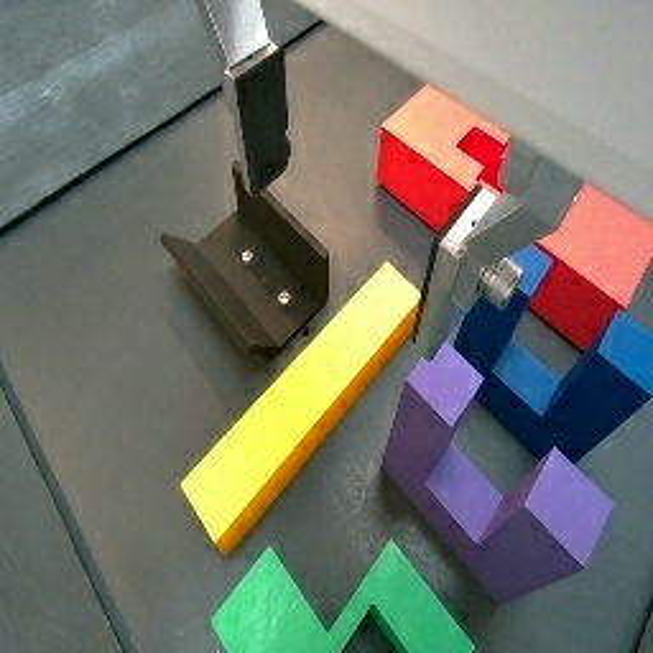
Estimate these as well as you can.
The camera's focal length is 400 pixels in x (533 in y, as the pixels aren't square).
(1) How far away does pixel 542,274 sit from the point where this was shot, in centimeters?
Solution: 23.8 cm.
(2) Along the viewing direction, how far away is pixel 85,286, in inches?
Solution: 14.3 in.
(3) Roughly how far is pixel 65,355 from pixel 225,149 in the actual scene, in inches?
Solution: 9.1 in.
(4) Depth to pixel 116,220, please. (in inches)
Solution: 15.7 in.
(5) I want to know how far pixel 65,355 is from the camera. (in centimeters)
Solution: 33.2 cm.
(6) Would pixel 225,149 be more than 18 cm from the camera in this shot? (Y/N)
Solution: Y.
